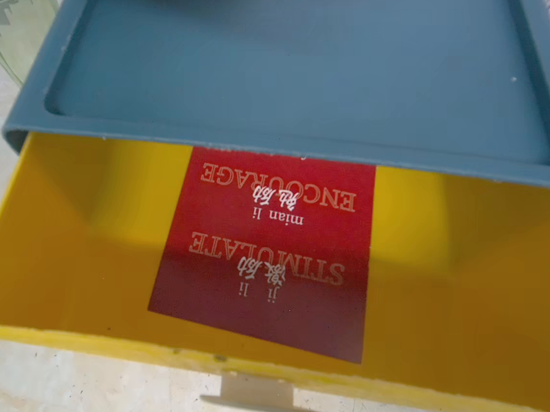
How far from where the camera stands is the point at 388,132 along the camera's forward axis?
0.385ft

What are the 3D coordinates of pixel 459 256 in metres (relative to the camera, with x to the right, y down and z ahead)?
(0.080, 0.022, 0.159)

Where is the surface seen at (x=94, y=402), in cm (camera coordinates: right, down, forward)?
(-15.4, 15.6, 24.3)

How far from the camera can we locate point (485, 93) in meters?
0.129

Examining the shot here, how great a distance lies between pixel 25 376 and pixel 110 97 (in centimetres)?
27.2

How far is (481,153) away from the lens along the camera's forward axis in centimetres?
11.6

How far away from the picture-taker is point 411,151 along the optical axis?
112 millimetres

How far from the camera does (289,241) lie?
15.8 centimetres

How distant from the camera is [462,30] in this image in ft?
0.469

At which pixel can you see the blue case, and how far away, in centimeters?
(294, 59), 12.9 centimeters

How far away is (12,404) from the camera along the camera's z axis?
0.233 metres

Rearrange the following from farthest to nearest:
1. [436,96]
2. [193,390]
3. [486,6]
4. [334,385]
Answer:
[193,390] > [486,6] > [436,96] > [334,385]

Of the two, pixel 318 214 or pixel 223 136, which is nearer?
pixel 223 136

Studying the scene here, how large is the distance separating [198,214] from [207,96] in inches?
2.39

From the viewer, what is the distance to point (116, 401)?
24.6cm

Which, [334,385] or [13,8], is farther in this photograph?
[13,8]

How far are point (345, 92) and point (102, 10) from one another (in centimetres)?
10.0

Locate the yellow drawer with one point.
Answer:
(47, 242)
